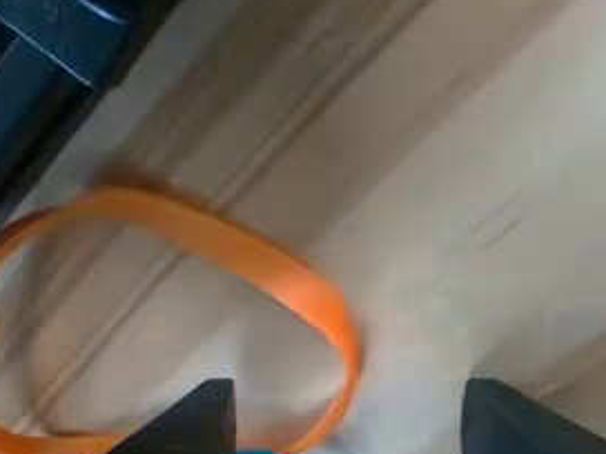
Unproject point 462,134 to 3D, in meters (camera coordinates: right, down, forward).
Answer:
(0.020, -0.011, 0.091)

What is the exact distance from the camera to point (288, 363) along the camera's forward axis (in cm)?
10.5

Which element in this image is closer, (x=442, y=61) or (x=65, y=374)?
(x=442, y=61)

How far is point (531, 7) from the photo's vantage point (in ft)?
0.281

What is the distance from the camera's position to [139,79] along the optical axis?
98 millimetres

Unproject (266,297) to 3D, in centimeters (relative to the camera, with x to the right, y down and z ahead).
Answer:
(-0.5, 1.0, 10.2)

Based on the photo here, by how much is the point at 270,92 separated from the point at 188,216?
0.021 metres

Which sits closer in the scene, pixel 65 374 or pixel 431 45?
pixel 431 45

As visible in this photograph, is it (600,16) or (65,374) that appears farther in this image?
(65,374)

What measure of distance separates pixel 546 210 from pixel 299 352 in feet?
0.128

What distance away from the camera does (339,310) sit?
10.0cm

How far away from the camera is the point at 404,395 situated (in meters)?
0.102

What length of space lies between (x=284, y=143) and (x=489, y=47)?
28 mm

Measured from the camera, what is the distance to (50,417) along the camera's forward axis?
0.381 feet

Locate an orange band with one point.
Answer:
(161, 330)

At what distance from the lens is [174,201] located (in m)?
0.101

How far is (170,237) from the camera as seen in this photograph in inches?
4.03

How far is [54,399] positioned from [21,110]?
5.1 centimetres
